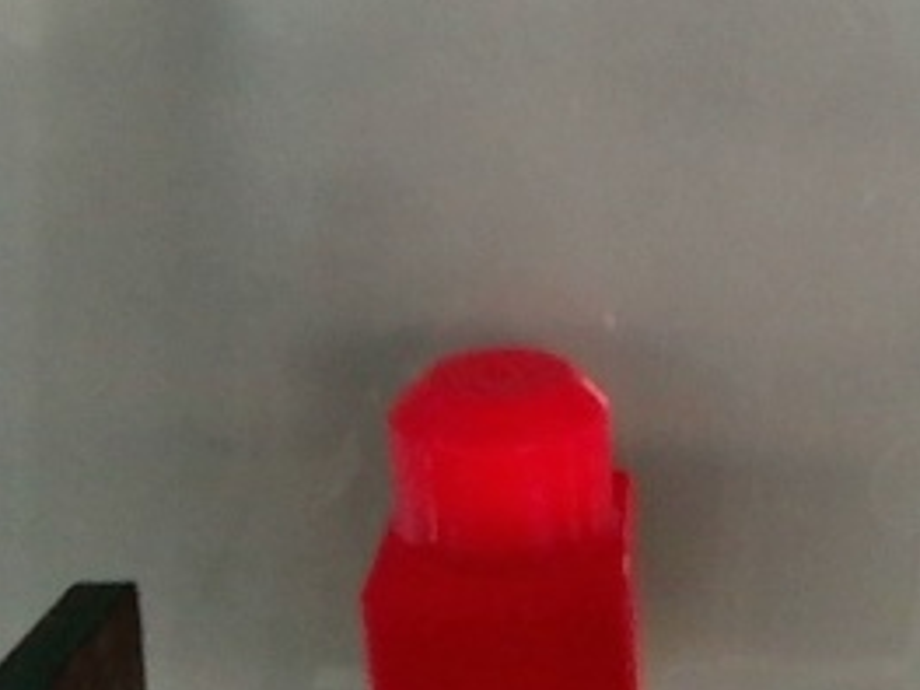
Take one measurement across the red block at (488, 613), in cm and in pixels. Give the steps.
Physical span ≈ 2.9 cm
Edge pixels: (364, 620), (630, 606)
Apparent span = √((630 − 364)² + (620 − 606)²) = 266 px
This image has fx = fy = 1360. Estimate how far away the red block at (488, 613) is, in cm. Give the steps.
Distance from the camera = focal length × physical span ÷ apparent span = 1360 × 2.9 ÷ 266 = 14.8 cm
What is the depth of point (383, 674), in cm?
14.7
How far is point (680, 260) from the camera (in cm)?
17.9
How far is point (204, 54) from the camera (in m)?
0.175
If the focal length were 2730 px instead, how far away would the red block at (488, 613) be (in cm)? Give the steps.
Distance from the camera = focal length × physical span ÷ apparent span = 2730 × 2.9 ÷ 266 = 29.8 cm
